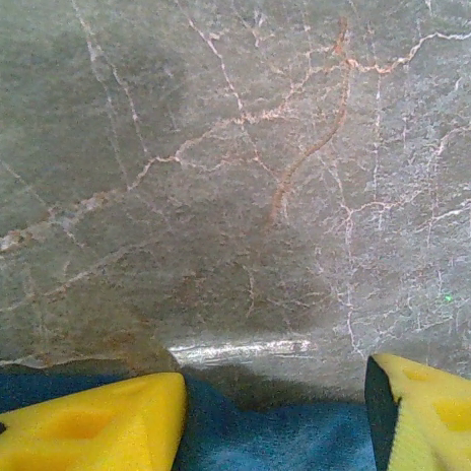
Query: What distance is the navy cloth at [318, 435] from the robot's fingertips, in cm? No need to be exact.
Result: approximately 2 cm
